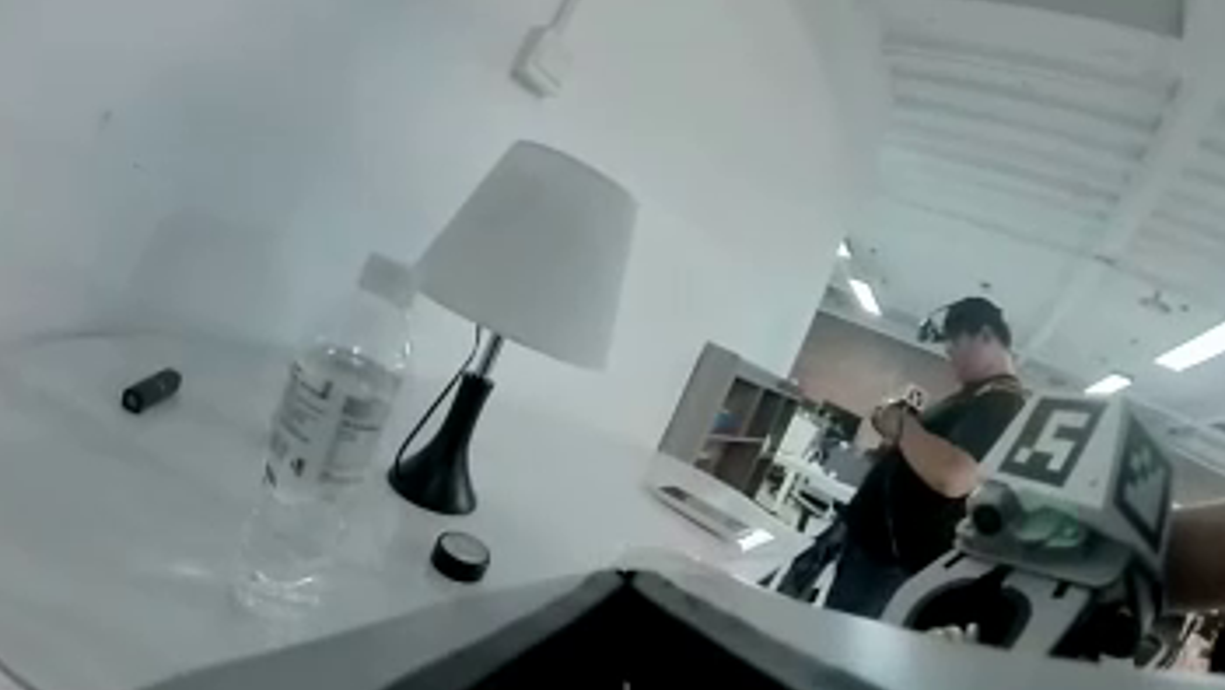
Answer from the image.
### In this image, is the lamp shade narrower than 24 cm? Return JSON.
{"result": true}

